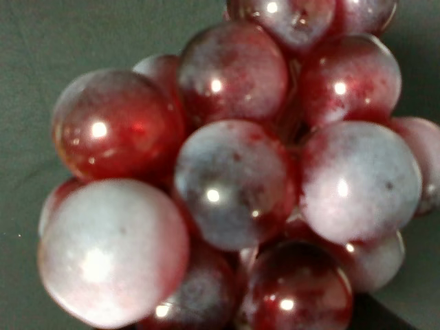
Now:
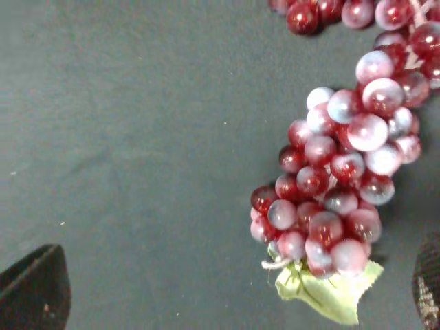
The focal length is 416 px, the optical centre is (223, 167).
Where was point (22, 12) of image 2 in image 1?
out of view
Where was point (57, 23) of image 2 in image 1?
out of view
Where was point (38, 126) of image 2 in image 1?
out of view
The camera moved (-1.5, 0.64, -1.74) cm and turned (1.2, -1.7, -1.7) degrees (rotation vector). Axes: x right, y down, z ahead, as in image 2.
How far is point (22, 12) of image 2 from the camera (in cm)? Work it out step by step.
Match in image 1: out of view, so can't triangulate
Depth by eye: about 27.9 cm
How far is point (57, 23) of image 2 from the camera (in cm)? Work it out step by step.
Match in image 1: out of view, so can't triangulate
Depth by eye: about 27.9 cm
